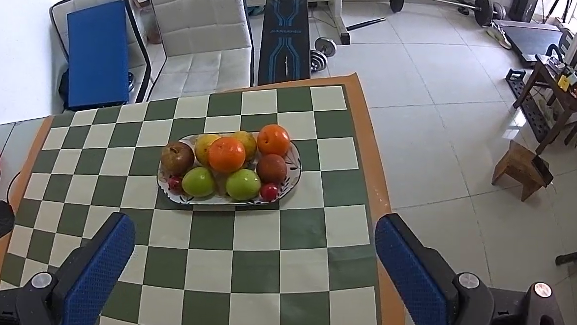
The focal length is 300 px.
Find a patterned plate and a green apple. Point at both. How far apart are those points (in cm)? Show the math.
Patterned plate: at (219, 199), depth: about 53.1 cm
Green apple: at (243, 185), depth: about 50.0 cm
Gap in the image plane: about 5.4 cm
Depth gap = 53.1 - 50.0 = 3.1 cm
Straight-line distance = sqrt(gap in the image plane^2 + depth gap^2) = sqrt(5.4^2 + 3.1^2) = 6.2 cm
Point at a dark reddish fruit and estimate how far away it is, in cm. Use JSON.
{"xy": [270, 190], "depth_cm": 50.1}
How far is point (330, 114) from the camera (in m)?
0.637
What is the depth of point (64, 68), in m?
1.246
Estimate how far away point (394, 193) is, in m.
1.241
